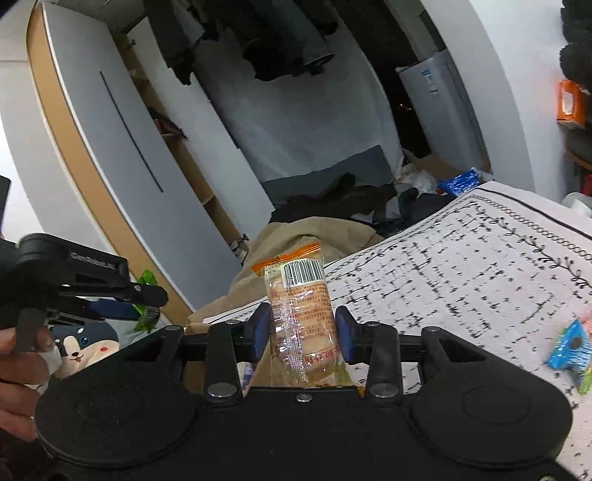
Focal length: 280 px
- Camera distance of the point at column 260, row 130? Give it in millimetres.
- Roughly 1724 millimetres.
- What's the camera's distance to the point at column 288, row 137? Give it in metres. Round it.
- Depth: 1.75 metres.
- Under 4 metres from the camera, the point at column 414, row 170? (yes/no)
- yes
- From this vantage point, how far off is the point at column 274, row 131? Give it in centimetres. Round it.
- 173 centimetres, roughly.
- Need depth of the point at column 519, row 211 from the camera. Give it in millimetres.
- 322 millimetres from the camera.
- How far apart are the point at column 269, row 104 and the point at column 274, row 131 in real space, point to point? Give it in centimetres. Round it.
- It comes to 19 centimetres.
